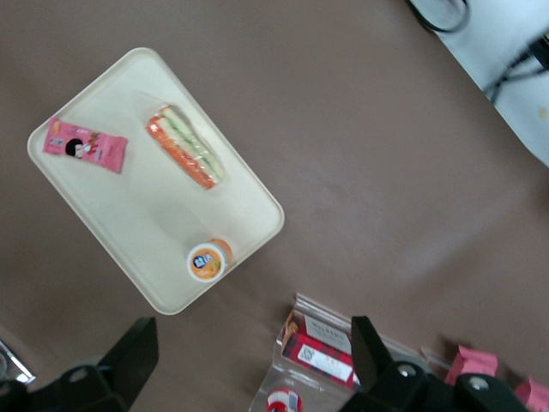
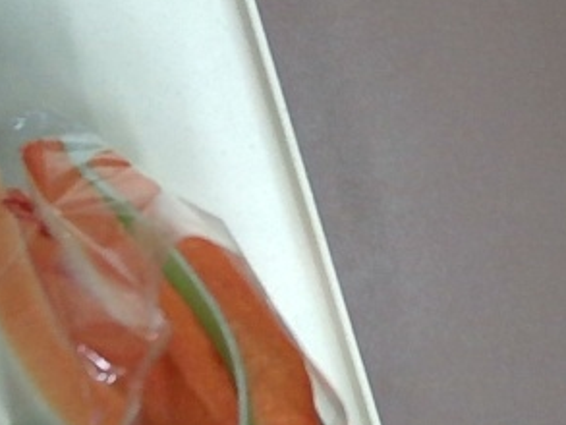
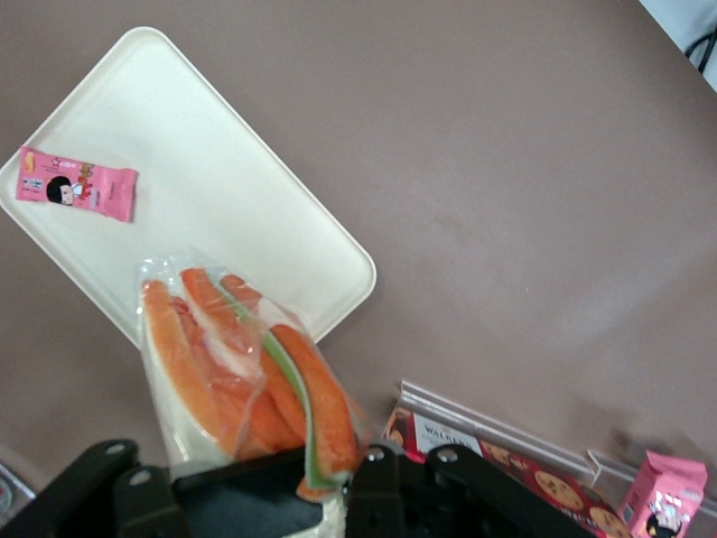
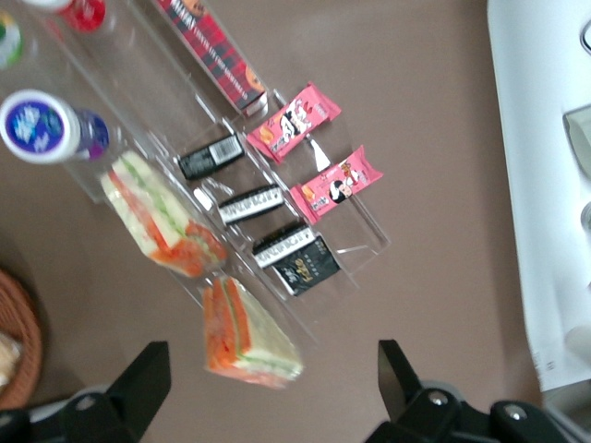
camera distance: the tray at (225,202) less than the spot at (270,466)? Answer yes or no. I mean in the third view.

No

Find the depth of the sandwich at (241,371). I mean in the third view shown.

Approx. 14.0 centimeters

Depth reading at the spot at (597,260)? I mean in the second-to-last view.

Approx. 46.6 centimeters

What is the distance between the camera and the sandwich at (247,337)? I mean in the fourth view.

Approx. 31.1 centimeters

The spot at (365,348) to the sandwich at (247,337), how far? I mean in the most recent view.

Approx. 34.0 centimeters

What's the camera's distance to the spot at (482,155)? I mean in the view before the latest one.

Approx. 46.0 centimeters

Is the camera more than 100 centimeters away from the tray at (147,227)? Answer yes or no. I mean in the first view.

No

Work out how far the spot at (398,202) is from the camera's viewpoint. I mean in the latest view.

Approx. 56.4 centimeters

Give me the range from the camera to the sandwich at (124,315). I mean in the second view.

Approx. 15.8 centimeters

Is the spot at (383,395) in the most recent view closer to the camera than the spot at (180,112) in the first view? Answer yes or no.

Yes

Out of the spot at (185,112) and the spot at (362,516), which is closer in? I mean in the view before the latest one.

The spot at (362,516)

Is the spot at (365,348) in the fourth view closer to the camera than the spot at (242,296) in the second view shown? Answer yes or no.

No

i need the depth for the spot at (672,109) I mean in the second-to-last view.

Approx. 44.5 centimeters

